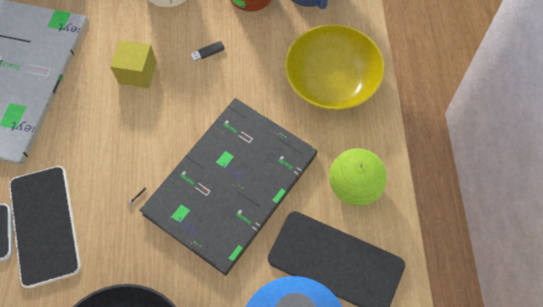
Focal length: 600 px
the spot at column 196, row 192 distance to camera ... 0.759 m.
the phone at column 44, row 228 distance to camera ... 0.754 m.
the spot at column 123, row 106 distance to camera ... 0.833 m.
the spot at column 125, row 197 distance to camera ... 0.777 m.
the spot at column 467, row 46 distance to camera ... 1.827 m.
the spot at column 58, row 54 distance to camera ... 0.854 m.
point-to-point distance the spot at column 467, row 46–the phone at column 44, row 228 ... 1.457 m.
